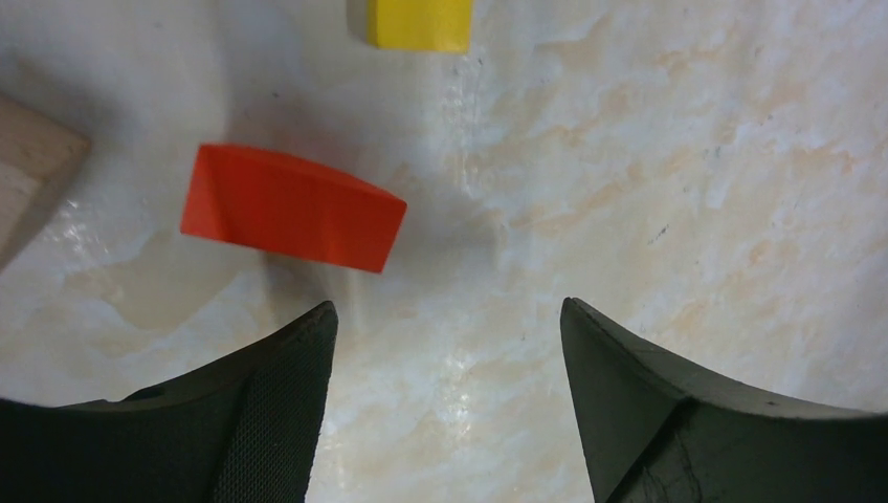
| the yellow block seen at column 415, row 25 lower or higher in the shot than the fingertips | higher |
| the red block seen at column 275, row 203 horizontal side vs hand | left |
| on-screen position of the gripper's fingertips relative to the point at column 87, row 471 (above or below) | above |
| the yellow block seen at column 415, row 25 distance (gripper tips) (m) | 0.085 |
